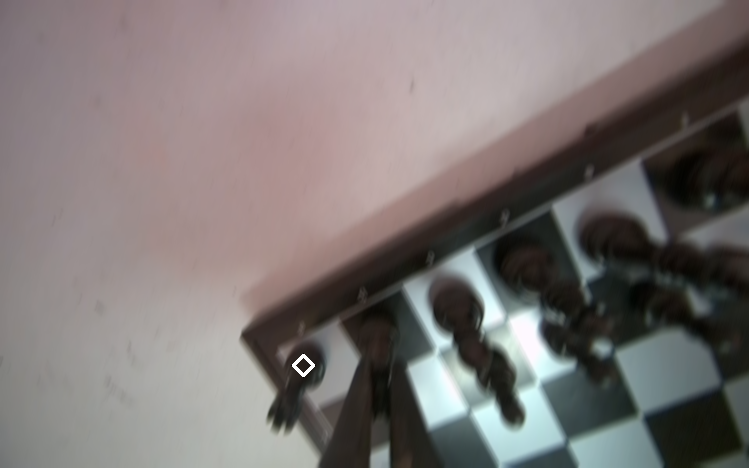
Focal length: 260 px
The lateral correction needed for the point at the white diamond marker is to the left.
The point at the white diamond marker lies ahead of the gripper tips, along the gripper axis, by 1.4 centimetres.
